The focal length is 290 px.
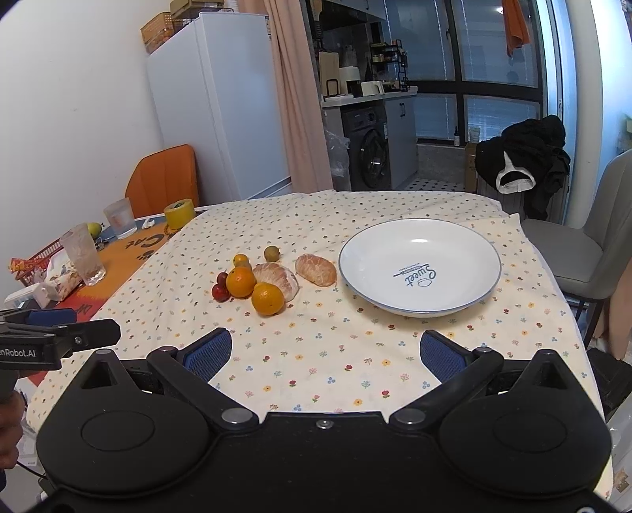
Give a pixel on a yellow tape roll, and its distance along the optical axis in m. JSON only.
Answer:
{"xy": [179, 213], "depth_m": 0.661}

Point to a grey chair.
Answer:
[585,253]

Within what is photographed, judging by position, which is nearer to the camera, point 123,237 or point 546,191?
point 123,237

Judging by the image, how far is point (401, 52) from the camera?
2218mm

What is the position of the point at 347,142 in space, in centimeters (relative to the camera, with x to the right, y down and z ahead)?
(13.0, -69.7, 162.3)

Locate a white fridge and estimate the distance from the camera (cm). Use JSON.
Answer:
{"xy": [221, 107], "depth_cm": 100.1}

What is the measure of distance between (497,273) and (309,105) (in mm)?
1309

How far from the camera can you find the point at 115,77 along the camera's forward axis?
966 mm

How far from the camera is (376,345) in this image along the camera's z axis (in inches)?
11.44

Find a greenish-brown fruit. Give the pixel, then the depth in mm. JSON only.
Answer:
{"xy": [271, 253], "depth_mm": 457}

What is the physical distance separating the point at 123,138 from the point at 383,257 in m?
1.438

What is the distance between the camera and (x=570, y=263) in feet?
2.532

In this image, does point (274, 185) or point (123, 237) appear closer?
point (123, 237)

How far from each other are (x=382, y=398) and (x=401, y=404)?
19 millimetres

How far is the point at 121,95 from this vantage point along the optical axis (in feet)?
3.392

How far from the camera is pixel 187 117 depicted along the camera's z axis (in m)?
1.104

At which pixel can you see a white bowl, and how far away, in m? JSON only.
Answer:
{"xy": [420, 266], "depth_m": 0.390}

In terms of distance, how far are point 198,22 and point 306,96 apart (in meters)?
0.654

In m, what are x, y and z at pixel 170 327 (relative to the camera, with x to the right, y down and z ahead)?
(-0.212, 0.091, 0.358)

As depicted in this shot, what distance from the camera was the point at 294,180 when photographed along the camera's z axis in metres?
1.417

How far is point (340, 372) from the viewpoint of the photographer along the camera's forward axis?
0.887 ft

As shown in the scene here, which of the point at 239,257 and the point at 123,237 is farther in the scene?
the point at 123,237
